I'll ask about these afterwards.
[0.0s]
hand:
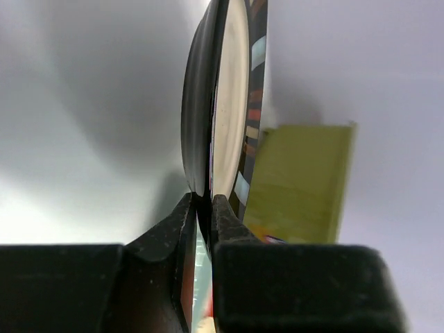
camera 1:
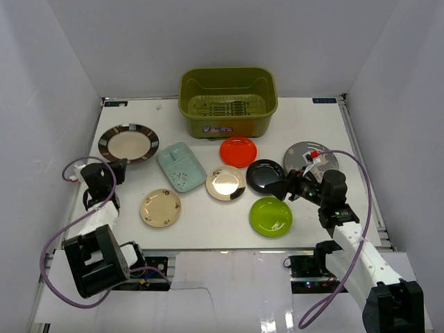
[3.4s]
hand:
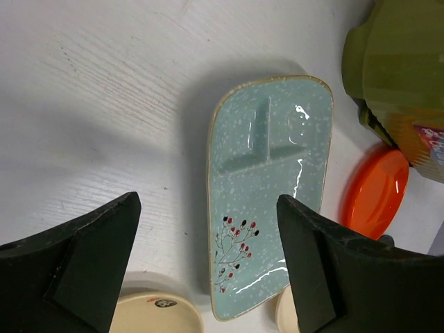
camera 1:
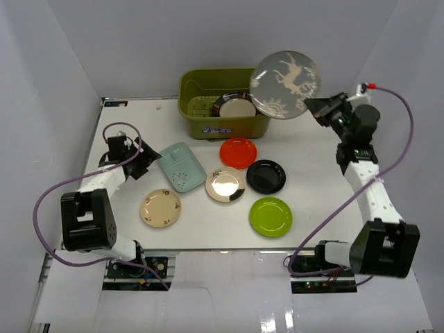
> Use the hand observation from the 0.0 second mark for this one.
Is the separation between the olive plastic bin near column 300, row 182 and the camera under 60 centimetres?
Yes
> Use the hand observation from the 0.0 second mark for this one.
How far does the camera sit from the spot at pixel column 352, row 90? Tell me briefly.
Approximately 50.5 centimetres.
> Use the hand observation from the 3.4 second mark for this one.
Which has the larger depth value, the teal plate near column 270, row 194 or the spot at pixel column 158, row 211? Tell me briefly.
Farther: the teal plate near column 270, row 194
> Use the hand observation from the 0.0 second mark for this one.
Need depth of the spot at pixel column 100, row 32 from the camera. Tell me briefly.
It's 19.0 centimetres away.
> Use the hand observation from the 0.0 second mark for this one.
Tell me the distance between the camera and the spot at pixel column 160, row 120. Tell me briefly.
Estimated at 26.2 centimetres.
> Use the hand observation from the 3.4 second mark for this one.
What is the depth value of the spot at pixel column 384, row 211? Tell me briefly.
About 42.5 centimetres from the camera.
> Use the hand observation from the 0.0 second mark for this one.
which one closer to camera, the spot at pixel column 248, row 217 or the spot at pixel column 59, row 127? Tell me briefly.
The spot at pixel column 59, row 127, it seems.
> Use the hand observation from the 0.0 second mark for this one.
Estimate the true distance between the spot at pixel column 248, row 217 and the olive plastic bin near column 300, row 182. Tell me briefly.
approx 9.9 centimetres
